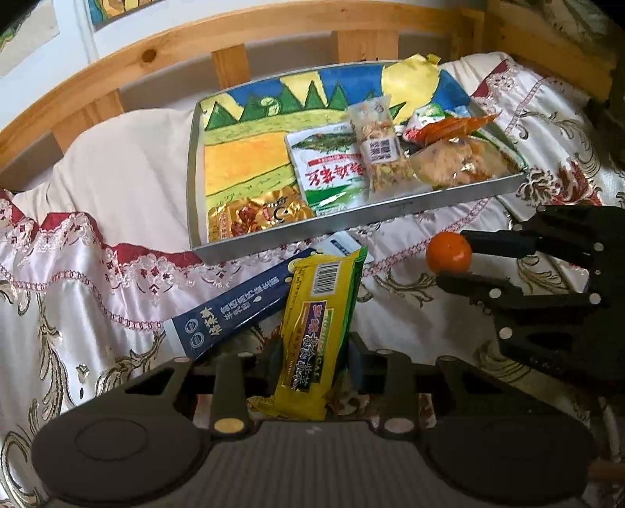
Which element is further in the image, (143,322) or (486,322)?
(143,322)

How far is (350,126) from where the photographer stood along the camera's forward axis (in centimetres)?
31.2

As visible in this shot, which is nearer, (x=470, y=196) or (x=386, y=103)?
(x=470, y=196)

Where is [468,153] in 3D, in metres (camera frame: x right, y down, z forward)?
(0.153, -0.118, 0.242)

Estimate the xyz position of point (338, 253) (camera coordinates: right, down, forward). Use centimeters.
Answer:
(1.9, -1.5, 23.7)

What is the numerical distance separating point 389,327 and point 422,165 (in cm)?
15.8

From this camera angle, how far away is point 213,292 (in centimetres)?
23.5

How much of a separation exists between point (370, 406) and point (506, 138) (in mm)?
313

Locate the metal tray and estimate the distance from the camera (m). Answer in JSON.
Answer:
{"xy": [351, 222], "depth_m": 0.245}

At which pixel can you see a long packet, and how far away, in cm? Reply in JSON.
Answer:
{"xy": [231, 308], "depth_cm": 20.6}

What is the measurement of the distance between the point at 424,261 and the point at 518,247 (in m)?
0.089

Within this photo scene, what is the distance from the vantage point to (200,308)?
20.8 centimetres

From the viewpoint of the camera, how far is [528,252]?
15.2cm

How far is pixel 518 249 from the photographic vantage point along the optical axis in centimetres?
15.6

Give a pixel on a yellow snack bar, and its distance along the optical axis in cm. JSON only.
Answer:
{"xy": [318, 332], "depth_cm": 15.3}

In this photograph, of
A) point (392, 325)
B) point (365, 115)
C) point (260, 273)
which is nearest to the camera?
point (392, 325)

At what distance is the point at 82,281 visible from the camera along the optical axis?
0.182m

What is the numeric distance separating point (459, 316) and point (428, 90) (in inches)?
12.70

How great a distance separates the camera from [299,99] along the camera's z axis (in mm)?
339

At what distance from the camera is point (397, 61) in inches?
13.00
